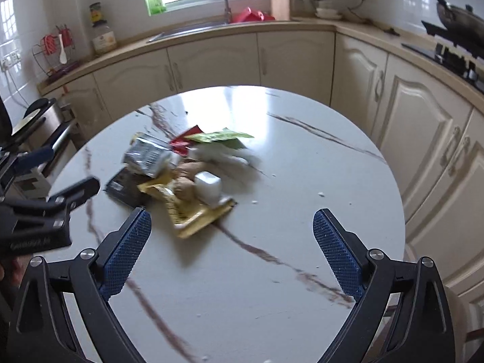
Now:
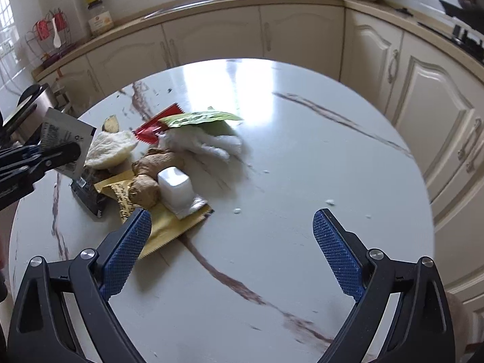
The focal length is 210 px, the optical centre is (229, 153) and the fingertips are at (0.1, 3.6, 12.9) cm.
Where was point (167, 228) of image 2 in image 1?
[204, 216]
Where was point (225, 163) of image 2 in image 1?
[243, 169]
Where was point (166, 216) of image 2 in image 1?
[202, 207]
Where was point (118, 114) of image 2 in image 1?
[143, 131]
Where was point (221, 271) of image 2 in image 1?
[247, 243]
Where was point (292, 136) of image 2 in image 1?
[292, 150]
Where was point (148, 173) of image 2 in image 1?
[187, 176]
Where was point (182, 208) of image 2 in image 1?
[214, 201]
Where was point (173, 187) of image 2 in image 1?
[208, 186]
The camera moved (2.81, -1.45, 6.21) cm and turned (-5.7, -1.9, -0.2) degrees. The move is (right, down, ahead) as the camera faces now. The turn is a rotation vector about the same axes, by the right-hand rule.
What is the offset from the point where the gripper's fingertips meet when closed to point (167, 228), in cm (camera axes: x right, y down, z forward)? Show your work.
Same point in image 1: (204, 216)
Lens distortion: too large to triangulate
Depth: about 14.5 cm
Right of the camera: about -4.6 cm
Down from the camera: about 5.6 cm
Offset = (right, down, depth) - fingertips = (-4.6, 5.6, 14.5) - (0.1, 3.6, 12.9) = (-4.7, 2.0, 1.6) cm
Would closing now pinch that exact spot? no
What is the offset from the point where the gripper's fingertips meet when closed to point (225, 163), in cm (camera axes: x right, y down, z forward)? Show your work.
Same point in image 1: (243, 169)
Lens distortion: small
Corrected for the turn = (243, 169) rotated by (5.7, 1.9, 0.2) degrees = (250, 148)
Disparity in x = 250 - 225 = 25 px
Pixels from centre = 250 - 229 = 21 px
Depth = (focal length * move right - pixels from centre * move ahead) / disparity = (210 * 2.81 - 21 * 6.21) / 25 = (590.1 - 130.41) / 25 = 459.69 / 25 = 18.4 cm
Right of the camera = (x - centre x) * depth / focal length = (225 - 229) * 18.4 / 210 = -0.4 cm
Down from the camera = (y - centre y) * depth / focal length = (163 - 153) * 18.4 / 210 = 0.9 cm
Offset = (right, down, depth) - fingertips = (-0.4, 0.9, 18.4) - (0.1, 3.6, 12.9) = (-0.5, -2.7, 5.5) cm
Would closing now pinch that exact spot? no
